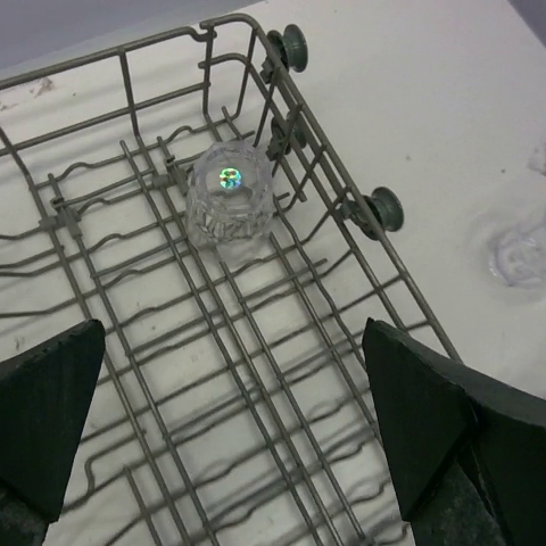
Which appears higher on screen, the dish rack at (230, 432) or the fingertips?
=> The fingertips
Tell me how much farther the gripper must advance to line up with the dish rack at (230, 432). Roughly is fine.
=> Approximately 4cm
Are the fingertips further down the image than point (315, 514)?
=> No
